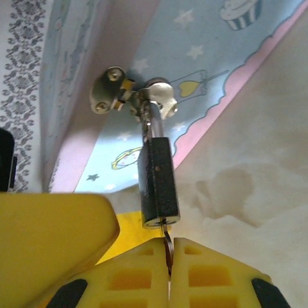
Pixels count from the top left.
1. camera to the pale blue tin seen at 171,77 distance pls
Tell me briefly.
Close to 0.098 meters.
2. I want to know how far the thin key seen at 167,246 is from the pale blue tin seen at 171,77. Tell me briefly.
Roughly 0.062 meters in a straight line.
3. Check: the thin key seen at 167,246 nearer than 0.06 meters to camera? Write 1 for yes and 0 for no.
0
4. How far back from the lens is the dark padlock seen at 158,183? Answer in a sentence.
The camera is 0.084 meters from the dark padlock seen at 158,183.
5. How far back from the lens is pixel 119,31? Tell me briefly.
Maybe 0.080 meters.
6. Quick check: how far is pixel 23,177 from the dark padlock seen at 158,183? Tell me briefly.
Around 0.605 meters, point to point.
7. Range to pixel 5,177? Tell me briefly.
I'd estimate 0.158 meters.
8. Compute the norm of the vector from pixel 119,31 to pixel 56,247. Tell me briefly.
0.066 meters or so.
